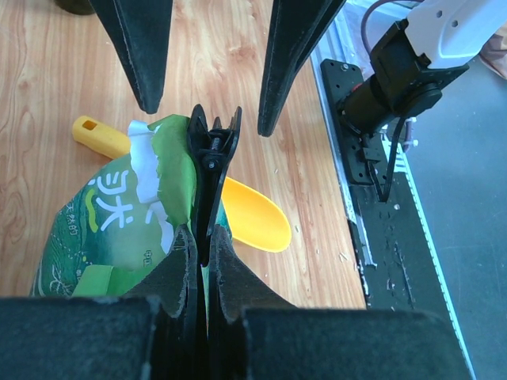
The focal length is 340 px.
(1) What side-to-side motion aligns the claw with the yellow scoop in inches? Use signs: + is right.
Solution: 1.9
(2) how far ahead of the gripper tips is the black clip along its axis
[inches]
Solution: 1.2
